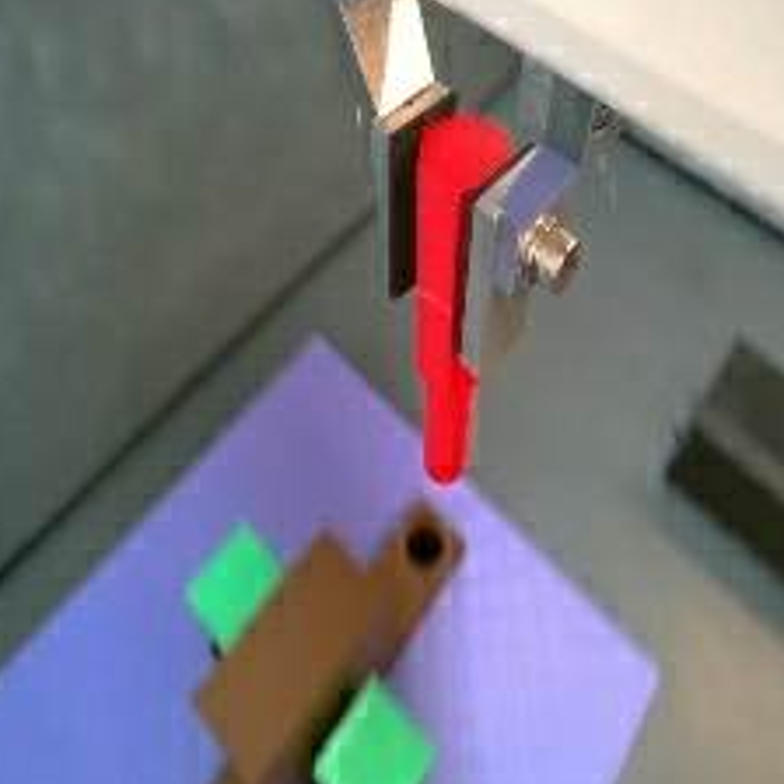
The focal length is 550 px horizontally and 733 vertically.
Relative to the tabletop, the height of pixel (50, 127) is 112 mm.
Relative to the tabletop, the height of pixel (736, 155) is 275 mm.
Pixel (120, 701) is 54 mm above the tabletop.
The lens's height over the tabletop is 312 mm.
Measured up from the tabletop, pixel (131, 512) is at 0 mm.
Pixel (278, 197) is 41 mm above the tabletop.
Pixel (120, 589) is 54 mm above the tabletop.
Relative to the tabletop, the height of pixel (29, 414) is 40 mm.
